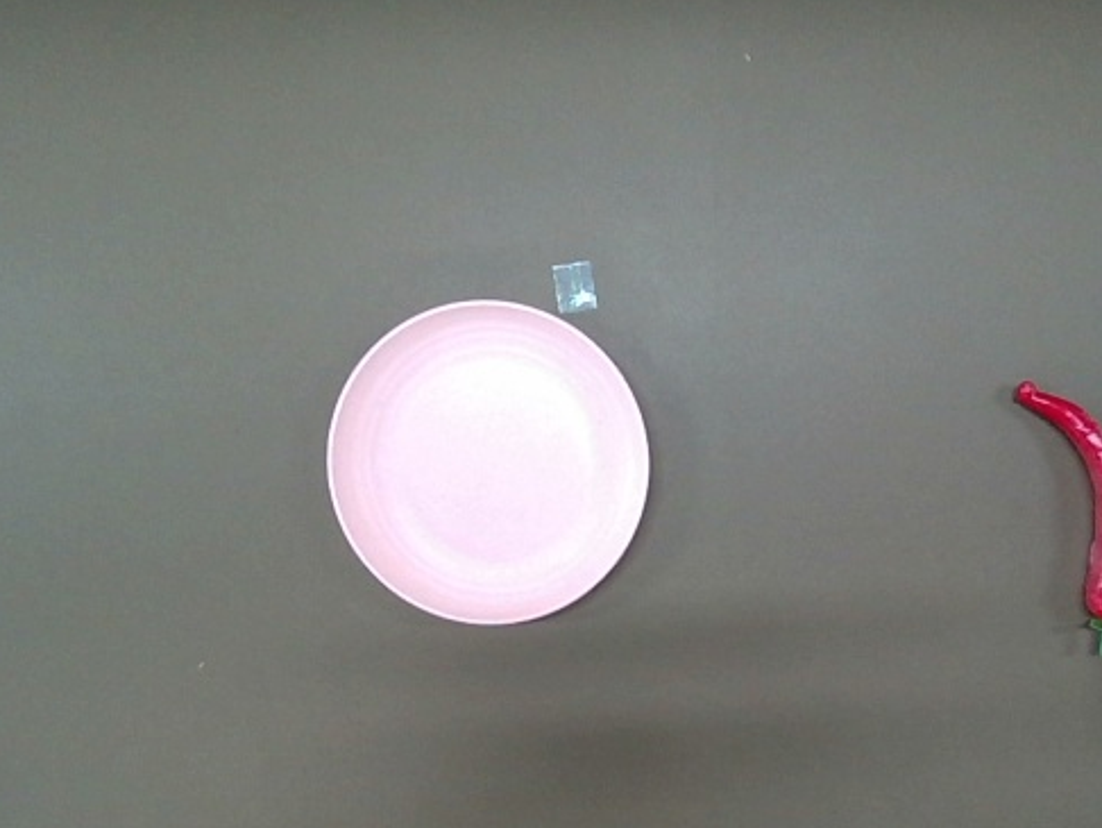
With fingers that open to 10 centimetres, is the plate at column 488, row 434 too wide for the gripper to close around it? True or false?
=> True
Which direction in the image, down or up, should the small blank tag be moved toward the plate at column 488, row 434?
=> down
